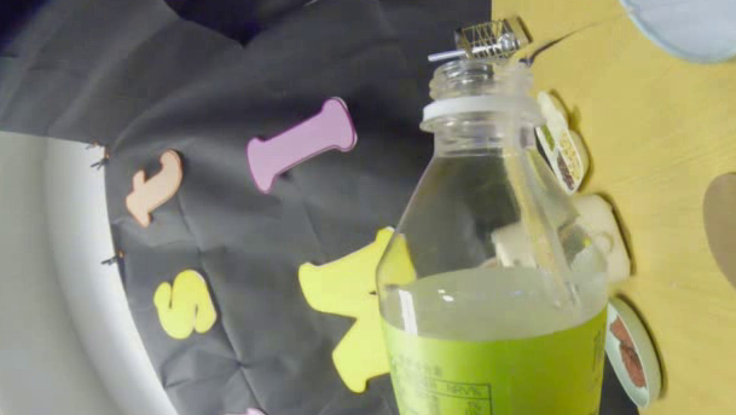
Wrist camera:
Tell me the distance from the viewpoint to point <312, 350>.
approximately 86.4 centimetres

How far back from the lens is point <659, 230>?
approximately 37.7 centimetres

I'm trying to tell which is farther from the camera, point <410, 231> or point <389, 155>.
point <389, 155>

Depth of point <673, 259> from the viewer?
approximately 35.8 centimetres

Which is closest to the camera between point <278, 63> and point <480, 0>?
point <480, 0>

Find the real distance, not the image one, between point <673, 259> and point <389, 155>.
approximately 59.5 centimetres

